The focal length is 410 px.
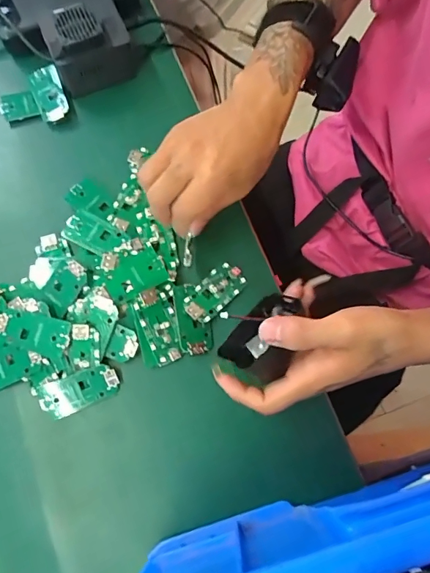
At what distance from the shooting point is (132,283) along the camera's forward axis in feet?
1.189

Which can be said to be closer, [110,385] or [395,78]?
[110,385]

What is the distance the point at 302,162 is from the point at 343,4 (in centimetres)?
17.3

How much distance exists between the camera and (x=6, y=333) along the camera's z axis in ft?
1.132

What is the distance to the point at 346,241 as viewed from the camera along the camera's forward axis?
0.496 metres

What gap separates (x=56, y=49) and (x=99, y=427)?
35.4cm

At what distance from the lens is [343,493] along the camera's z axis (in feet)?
1.092

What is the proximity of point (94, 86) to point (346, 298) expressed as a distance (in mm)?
359

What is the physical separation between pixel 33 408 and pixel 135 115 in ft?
1.067

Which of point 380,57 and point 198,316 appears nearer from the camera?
point 198,316

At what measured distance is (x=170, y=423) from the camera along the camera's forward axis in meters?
0.360

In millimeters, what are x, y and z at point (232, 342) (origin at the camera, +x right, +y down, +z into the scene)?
(14, 44, 320)

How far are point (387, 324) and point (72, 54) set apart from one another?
37.1 centimetres

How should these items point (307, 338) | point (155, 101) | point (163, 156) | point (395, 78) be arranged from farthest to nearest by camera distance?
point (155, 101), point (395, 78), point (163, 156), point (307, 338)

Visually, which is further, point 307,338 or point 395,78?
point 395,78

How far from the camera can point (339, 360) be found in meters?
0.280

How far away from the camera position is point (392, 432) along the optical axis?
0.786m

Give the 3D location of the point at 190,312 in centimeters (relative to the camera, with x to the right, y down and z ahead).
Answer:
(-2.2, 2.3, 36.3)

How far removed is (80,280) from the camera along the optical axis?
1.157 ft

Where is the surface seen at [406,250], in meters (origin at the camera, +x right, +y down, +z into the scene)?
(0.200, -0.038, 0.430)

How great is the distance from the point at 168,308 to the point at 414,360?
0.200 meters

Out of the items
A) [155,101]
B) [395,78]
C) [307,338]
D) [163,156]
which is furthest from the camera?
[155,101]

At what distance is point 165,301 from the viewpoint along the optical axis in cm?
36.4
